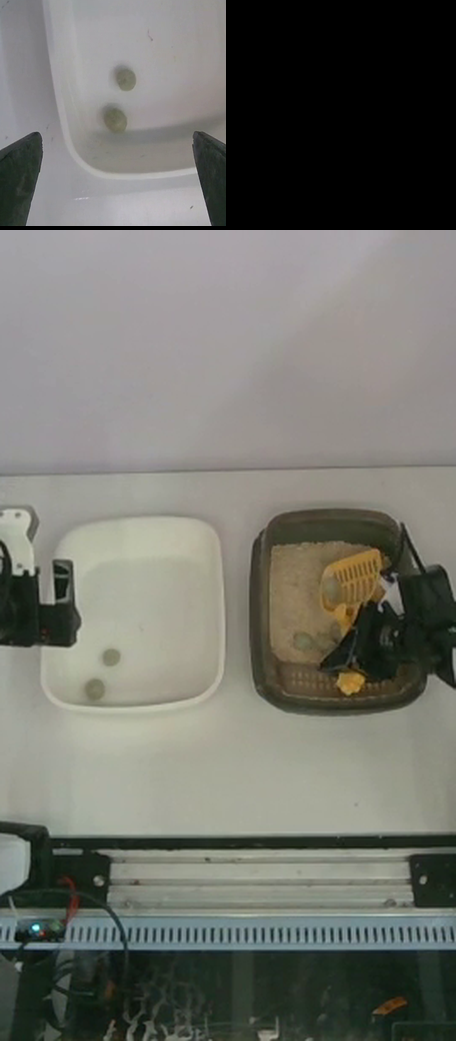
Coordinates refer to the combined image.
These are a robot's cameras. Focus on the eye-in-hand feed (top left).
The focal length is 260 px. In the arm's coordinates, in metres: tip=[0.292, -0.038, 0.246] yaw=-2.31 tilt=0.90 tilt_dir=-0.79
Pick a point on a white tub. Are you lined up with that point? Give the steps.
White tub: pixel (60, 79)
Going straight down, the gripper lands at: (108, 123)
Offset right in the picture ≈ -0.058 m
Offset up in the picture ≈ 0.054 m
Picture right, in the arm's axes = (cos(yaw), sin(yaw)) = (cos(-2.31), sin(-2.31)) = (-0.674, -0.739)
Picture up, in the arm's axes = (-sin(yaw), cos(yaw)) = (0.739, -0.674)
Move = offset right × picture right + offset up × picture up = -0.058 × (-0.674, -0.739) + 0.054 × (0.739, -0.674) = (0.079, 0.006) m
New position = tip + move = (0.292, -0.038) + (0.079, 0.006) = (0.371, -0.032) m
Length of the move = √(0.079² + 0.006²) = 0.079 m
Lined up (within 0.02 m)? 0.079 ≥ 0.02, so no
